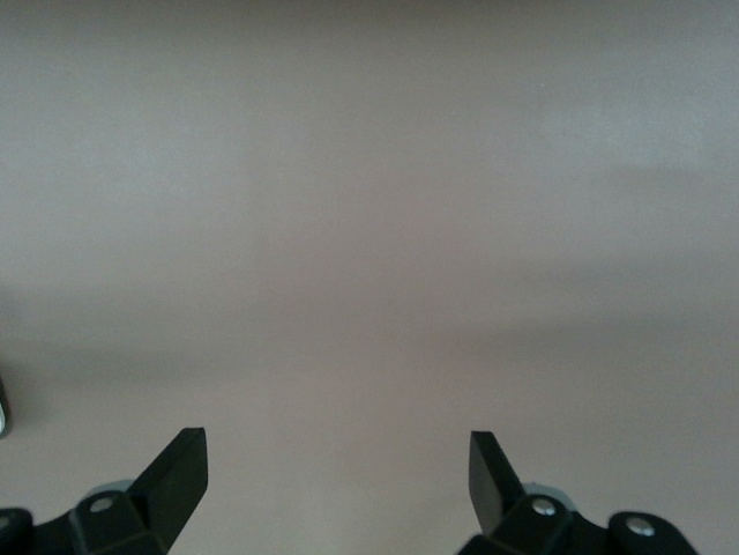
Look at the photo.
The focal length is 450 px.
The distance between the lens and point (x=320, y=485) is 618 millimeters.
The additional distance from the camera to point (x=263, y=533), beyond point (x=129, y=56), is 116 millimeters.
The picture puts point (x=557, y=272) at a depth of 563 millimeters.
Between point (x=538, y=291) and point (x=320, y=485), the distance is 395 millimeters.
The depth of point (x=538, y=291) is 568 millimeters.
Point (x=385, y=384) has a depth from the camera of 591 millimeters.
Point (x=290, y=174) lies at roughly 541 millimeters from the camera.
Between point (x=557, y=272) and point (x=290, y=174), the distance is 354 millimeters.
